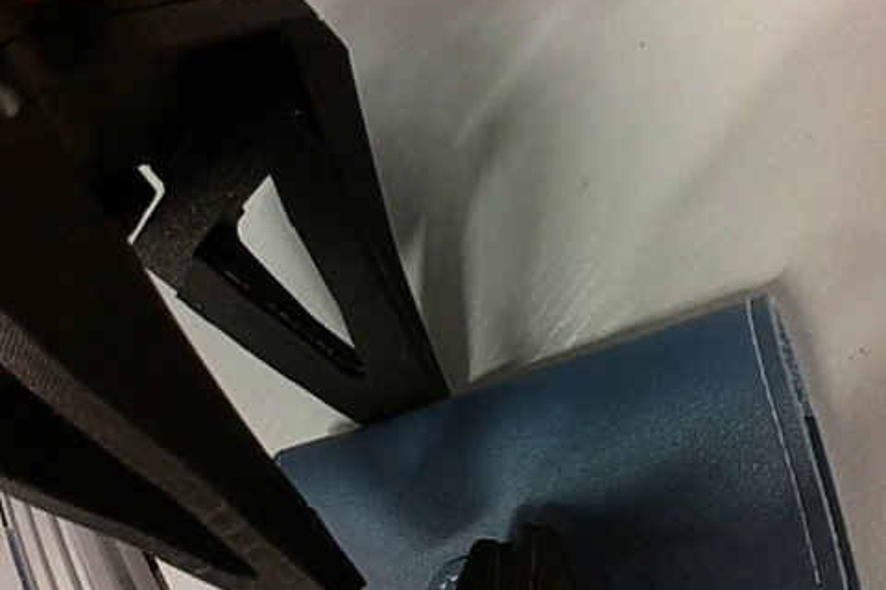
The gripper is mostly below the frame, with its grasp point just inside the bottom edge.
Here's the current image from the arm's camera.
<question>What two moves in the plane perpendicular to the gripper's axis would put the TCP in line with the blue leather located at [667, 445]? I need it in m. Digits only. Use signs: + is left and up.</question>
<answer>(-0.025, 0.022)</answer>
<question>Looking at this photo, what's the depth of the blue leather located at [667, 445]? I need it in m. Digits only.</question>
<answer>0.089</answer>
